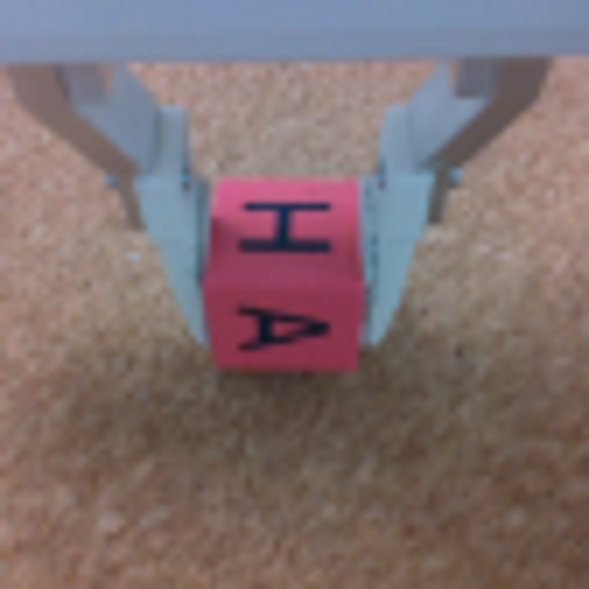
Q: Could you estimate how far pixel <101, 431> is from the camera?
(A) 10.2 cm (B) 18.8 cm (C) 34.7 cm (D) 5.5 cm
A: B
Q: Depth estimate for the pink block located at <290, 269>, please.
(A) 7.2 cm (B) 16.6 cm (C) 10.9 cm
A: B
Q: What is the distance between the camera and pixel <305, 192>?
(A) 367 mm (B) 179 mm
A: B
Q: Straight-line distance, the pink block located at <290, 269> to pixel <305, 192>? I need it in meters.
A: 0.023 m.
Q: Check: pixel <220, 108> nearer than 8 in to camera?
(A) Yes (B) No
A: B
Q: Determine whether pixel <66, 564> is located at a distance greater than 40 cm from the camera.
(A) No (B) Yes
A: A
